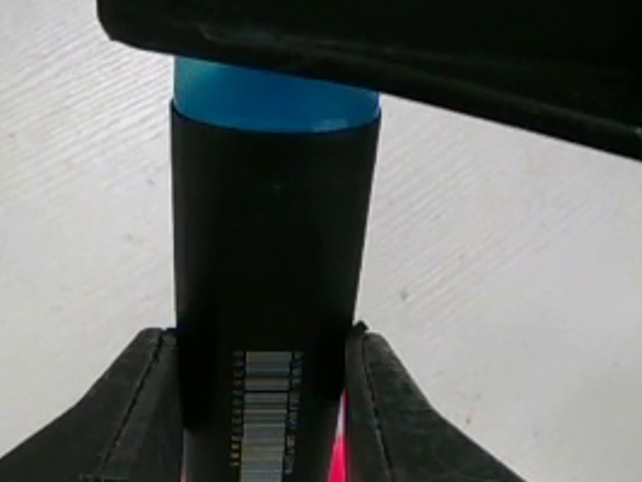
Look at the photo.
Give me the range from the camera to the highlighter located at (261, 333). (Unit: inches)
Roughly 5.3 in.
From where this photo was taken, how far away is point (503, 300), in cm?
It's 43.6 cm away.
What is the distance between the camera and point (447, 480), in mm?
Looks like 86 mm.
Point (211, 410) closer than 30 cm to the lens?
yes
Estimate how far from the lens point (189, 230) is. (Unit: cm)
Roughly 12.8 cm.
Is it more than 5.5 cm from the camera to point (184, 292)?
yes
